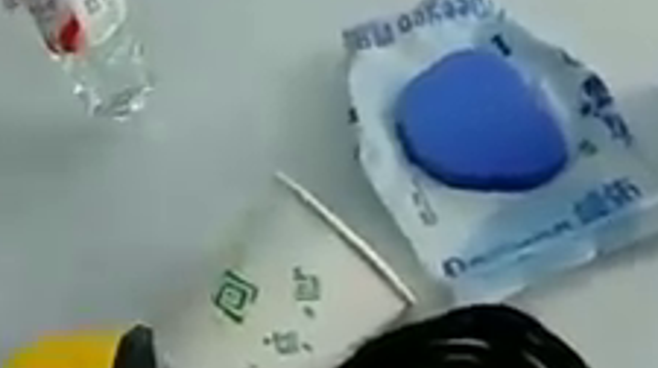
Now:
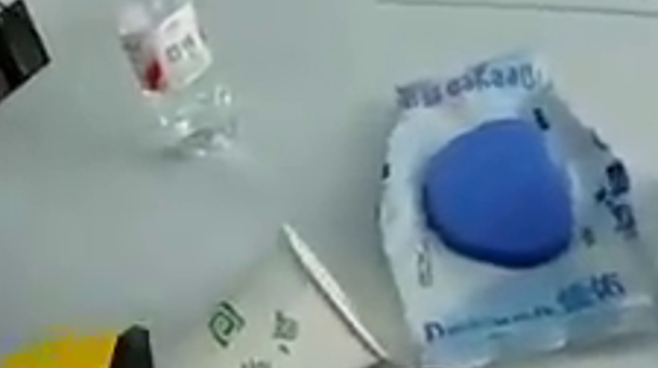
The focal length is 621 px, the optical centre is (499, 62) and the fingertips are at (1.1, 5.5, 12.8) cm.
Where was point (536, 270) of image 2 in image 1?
[540, 189]
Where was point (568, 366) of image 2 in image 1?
[599, 279]
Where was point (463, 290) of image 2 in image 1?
[472, 221]
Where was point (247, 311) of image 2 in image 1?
[257, 276]
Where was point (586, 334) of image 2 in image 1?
[614, 242]
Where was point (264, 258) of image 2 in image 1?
[261, 214]
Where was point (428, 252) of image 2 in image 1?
[421, 190]
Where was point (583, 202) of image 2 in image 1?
[569, 119]
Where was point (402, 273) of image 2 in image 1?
[401, 214]
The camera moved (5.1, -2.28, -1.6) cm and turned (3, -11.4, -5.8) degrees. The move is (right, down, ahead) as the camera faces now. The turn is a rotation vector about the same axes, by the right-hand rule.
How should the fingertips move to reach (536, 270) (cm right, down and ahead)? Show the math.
Same point in image 1: (540, 189)
Lens distortion: small
Corrected for the turn = (540, 189) rotated by (-3, 11.4, 5.8) degrees = (653, 238)
Parallax in x = 653 - 536 = 117 px
Pixels from centre = 653 - 499 = 154 px
Depth = (focal length * move right - pixels from centre * move ahead) / parallax = (621 * 5.1 - 154 * (-1.6)) / 117 = (3167.1 - (-246.4)) / 117 = 3413.5 / 117 = 29.2 cm
Right of the camera: about 1.8 cm
Down from the camera: about 10.2 cm
From the fingertips = (right, down, depth) - fingertips = (1.8, 10.2, 29.2) - (1.1, 5.5, 12.8) = (0.7, 4.7, 16.4) cm
If I closed now, would that point be between the fingertips? no
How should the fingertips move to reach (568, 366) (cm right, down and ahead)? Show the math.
Same point in image 1: (599, 279)
Lens distortion: large, but it has little effect on this depth
Corrected for the turn = (599, 279) rotated by (-3, 11.4, 5.8) degrees = (709, 345)
Parallax in x = 709 - 568 = 141 px
Pixels from centre = 709 - 499 = 210 px
Depth = (focal length * move right - pixels from centre * move ahead) / parallax = (621 * 5.1 - 210 * (-1.6)) / 141 = (3167.1 - (-336)) / 141 = 3503.1 / 141 = 24.8 cm
Right of the camera: about 3.0 cm
Down from the camera: about 13.3 cm
From the fingertips = (right, down, depth) - fingertips = (3.0, 13.3, 24.8) - (1.1, 5.5, 12.8) = (1.9, 7.8, 12.0) cm
If I closed now, would that point be between the fingertips? no
